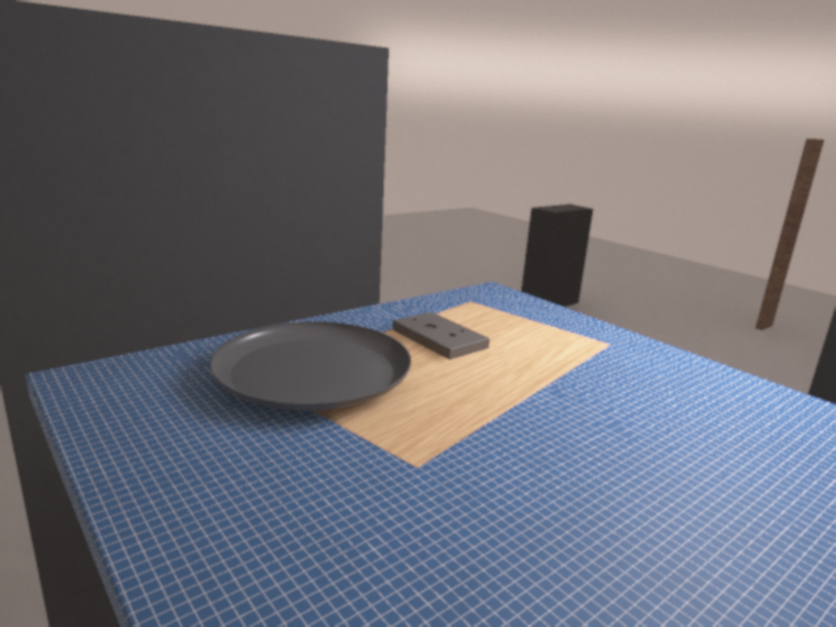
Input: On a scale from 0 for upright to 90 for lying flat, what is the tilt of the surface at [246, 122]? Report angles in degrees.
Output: 0
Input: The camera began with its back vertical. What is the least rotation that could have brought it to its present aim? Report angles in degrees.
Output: 20
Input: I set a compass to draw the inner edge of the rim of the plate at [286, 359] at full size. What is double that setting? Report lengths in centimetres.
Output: 21.4
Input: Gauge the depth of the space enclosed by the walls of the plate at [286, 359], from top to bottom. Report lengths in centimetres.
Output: 1.7
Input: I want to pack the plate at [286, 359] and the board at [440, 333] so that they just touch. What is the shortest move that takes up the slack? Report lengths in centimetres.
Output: 5.0
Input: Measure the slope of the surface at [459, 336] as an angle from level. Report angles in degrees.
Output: 1
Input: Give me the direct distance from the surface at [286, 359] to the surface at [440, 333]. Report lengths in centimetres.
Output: 20.0
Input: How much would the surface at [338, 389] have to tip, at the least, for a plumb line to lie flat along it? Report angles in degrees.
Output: 90
